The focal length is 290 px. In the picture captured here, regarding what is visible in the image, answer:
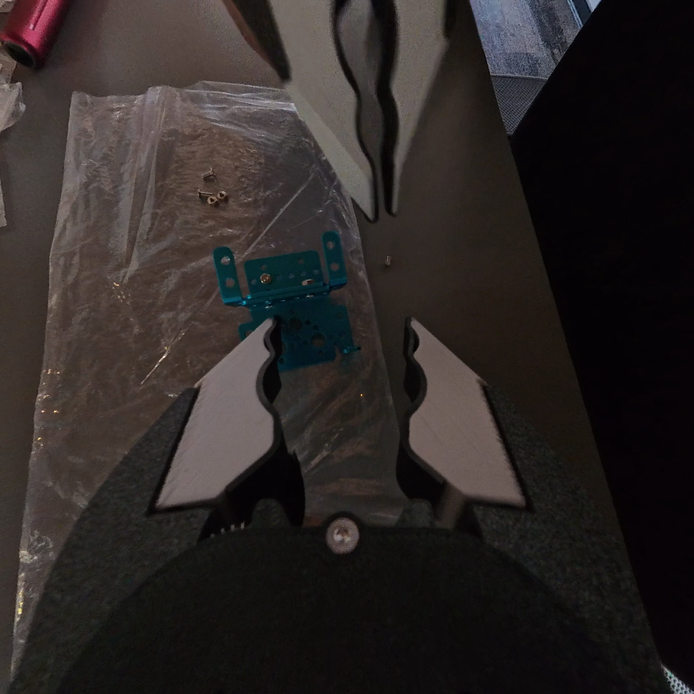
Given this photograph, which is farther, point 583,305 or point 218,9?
point 218,9

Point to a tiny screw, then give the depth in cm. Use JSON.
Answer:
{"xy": [388, 260], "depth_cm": 17.9}

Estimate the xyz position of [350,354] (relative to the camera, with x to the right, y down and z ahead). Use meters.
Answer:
(0.002, 0.004, 0.163)

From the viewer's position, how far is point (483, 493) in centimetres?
6.2

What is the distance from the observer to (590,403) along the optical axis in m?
0.170

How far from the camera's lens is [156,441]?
0.073 metres

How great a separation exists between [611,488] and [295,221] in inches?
9.39

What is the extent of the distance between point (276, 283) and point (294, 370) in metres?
0.050

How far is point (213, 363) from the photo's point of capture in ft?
0.510

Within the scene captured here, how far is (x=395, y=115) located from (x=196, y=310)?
0.135 metres

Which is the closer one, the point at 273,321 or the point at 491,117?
the point at 273,321

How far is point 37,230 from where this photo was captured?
16.8 cm

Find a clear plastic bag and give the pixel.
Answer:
[150,300]

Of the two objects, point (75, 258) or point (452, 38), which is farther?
point (452, 38)

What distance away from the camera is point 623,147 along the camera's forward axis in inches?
6.18

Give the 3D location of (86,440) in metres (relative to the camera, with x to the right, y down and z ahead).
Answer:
(-0.126, 0.045, 0.141)

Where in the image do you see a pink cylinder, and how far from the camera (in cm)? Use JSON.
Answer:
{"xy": [30, 30], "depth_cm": 18.8}

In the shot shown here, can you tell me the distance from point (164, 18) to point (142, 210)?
173 millimetres

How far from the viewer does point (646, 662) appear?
4.2 cm

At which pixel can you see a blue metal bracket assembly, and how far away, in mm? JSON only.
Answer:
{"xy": [296, 296], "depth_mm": 141}

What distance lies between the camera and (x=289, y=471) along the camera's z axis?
145 millimetres
